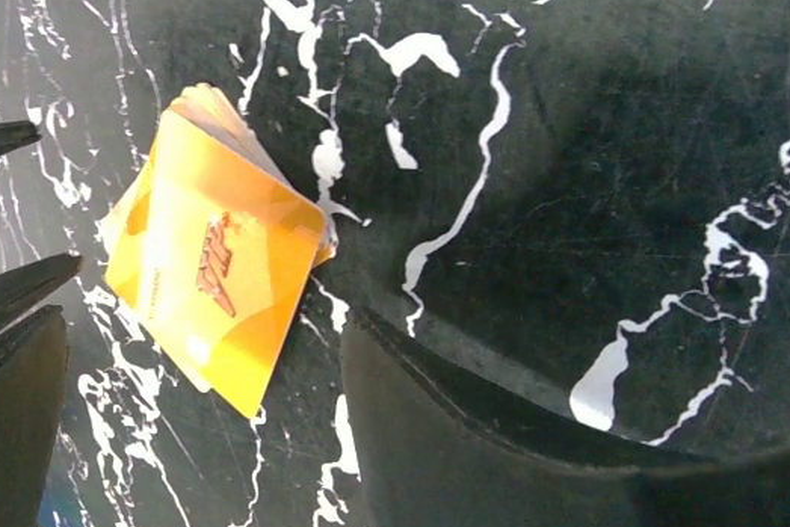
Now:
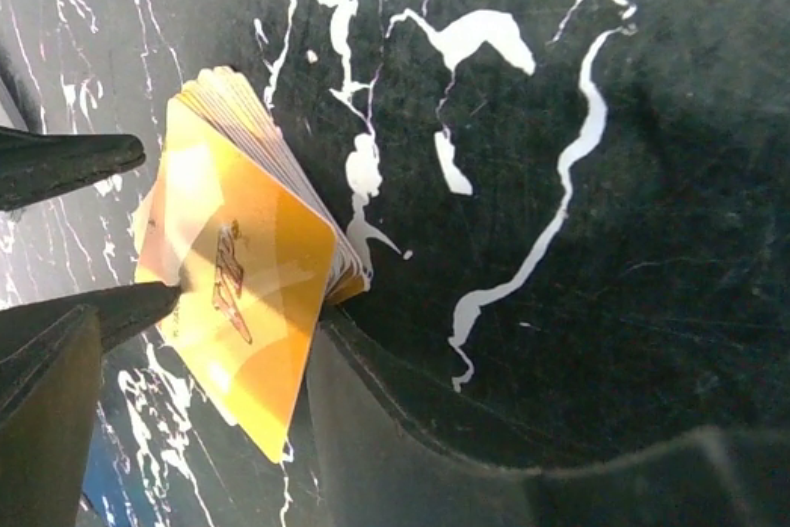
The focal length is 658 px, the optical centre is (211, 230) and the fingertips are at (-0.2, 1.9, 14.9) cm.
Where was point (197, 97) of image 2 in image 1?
[188, 110]
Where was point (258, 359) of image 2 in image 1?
[241, 328]
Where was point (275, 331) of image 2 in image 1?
[260, 302]
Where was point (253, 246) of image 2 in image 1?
[243, 232]
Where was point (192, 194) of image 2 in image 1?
[180, 195]
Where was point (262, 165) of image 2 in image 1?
[252, 163]
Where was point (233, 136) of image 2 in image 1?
[223, 141]
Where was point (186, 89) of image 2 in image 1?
[177, 104]
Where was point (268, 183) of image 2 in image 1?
[260, 177]
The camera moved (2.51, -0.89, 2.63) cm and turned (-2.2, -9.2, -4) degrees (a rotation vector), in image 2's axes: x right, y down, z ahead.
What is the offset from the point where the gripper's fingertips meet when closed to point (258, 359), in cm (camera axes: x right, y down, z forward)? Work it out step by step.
In image 1: (241, 328)
Lens distortion: small
Without the rotation = (241, 328) rotated by (2.2, 9.2, 4) degrees = (342, 310)
Parallax in x = 342 - 258 = 84 px
Pixels from centre = 342 - 211 = 131 px
Depth = (focal length * move right - pixels from centre * move ahead) / parallax = (658 * 2.51 - 131 * 2.63) / 84 = (1651.58 - 344.53) / 84 = 1307.05 / 84 = 15.6 cm
Right of the camera = (x - centre x) * depth / focal length = (258 - 211) * 15.6 / 658 = 1.1 cm
Down from the camera = (y - centre y) * depth / focal length = (359 - 230) * 15.6 / 658 = 3.1 cm
From the fingertips = (right, down, depth) - fingertips = (1.1, 3.1, 15.6) - (-0.2, 1.9, 14.9) = (1.3, 1.2, 0.7) cm
Between the fingers? maybe
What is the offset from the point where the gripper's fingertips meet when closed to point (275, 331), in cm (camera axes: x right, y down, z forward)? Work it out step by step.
In image 1: (260, 302)
Lens distortion: small
Without the rotation = (260, 302) rotated by (2.2, 9.2, 4) degrees = (364, 285)
Parallax in x = 364 - 275 = 89 px
Pixels from centre = 364 - 211 = 153 px
Depth = (focal length * move right - pixels from centre * move ahead) / parallax = (658 * 2.51 - 153 * 2.63) / 89 = (1651.58 - 402.39) / 89 = 1249.19 / 89 = 14.0 cm
Right of the camera = (x - centre x) * depth / focal length = (275 - 211) * 14.0 / 658 = 1.4 cm
Down from the camera = (y - centre y) * depth / focal length = (331 - 230) * 14.0 / 658 = 2.1 cm
From the fingertips = (right, down, depth) - fingertips = (1.4, 2.1, 14.0) - (-0.2, 1.9, 14.9) = (1.6, 0.2, -0.9) cm
Between the fingers? yes
